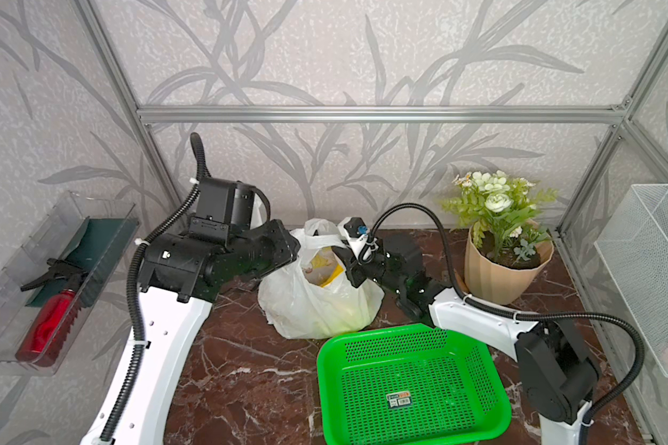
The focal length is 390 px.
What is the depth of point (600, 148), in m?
1.043
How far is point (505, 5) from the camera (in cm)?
80.2
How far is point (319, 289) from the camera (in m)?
0.845
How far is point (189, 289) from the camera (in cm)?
41.1
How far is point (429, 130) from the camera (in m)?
1.023
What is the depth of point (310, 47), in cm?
86.5
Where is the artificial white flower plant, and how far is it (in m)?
(499, 208), 0.857 m
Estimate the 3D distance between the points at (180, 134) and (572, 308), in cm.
113.0
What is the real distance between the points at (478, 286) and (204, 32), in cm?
85.2
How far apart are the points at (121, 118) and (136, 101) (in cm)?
5.6
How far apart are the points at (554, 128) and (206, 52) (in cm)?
86.4
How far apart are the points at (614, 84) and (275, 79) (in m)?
0.799
